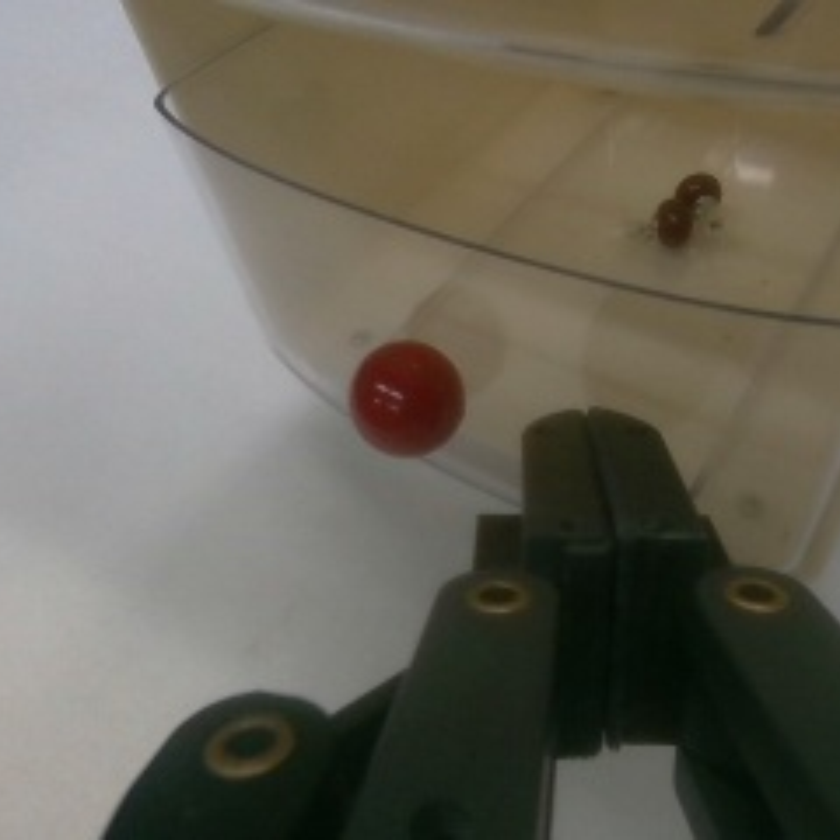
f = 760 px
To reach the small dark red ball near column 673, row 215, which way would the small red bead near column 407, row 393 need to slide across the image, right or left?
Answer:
Right
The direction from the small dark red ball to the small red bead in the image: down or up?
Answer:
Down
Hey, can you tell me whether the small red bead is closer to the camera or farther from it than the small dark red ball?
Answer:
Closer
